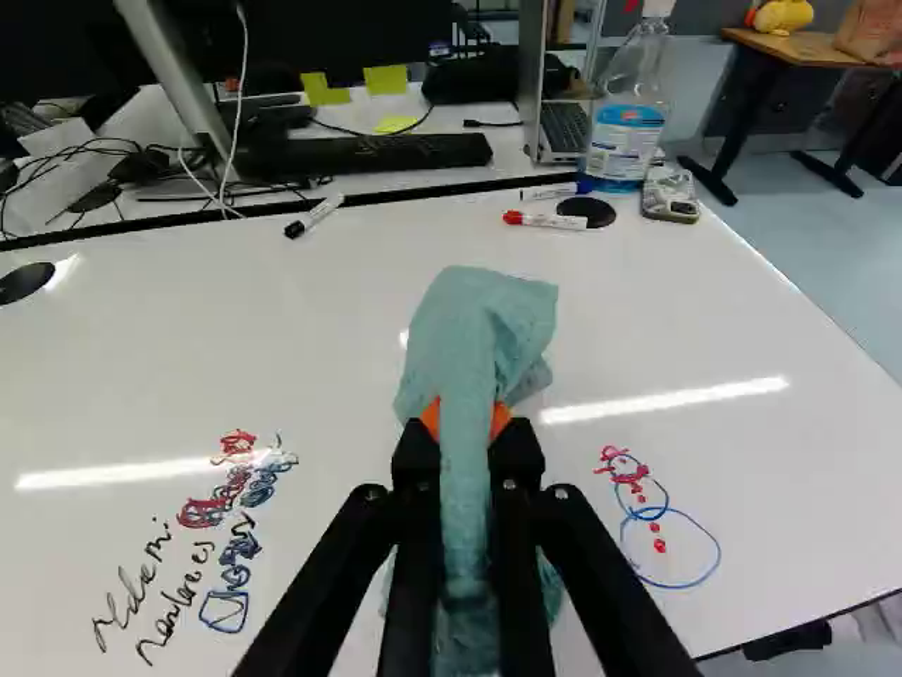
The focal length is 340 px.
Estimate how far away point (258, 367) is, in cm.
35.2
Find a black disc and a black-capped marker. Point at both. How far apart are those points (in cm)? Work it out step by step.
Black disc: pixel (589, 210), depth ≈ 51.7 cm
Black-capped marker: pixel (313, 216), depth ≈ 51.0 cm
Gap in the image plane ≈ 42.2 cm
Depth gap = 51.7 - 51.0 = 0.7 cm
Distance = sqrt(gap in the image plane^2 + depth gap^2) = sqrt(42.2^2 + 0.7^2) = 42.2 cm
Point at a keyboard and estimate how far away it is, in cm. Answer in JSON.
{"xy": [364, 153], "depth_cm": 59.6}
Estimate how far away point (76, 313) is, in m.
0.40
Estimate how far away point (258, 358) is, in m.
0.36
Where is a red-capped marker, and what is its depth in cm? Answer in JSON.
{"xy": [550, 220], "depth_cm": 49.1}
